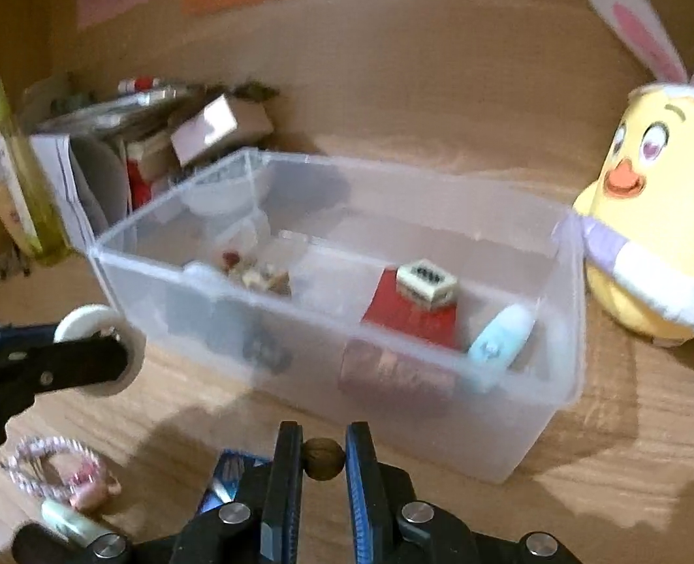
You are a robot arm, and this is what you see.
small brown nut-like ball pixel = <324, 459>
range to the cream die-like block (cm) = 24.8
bin pixel = <536, 423>
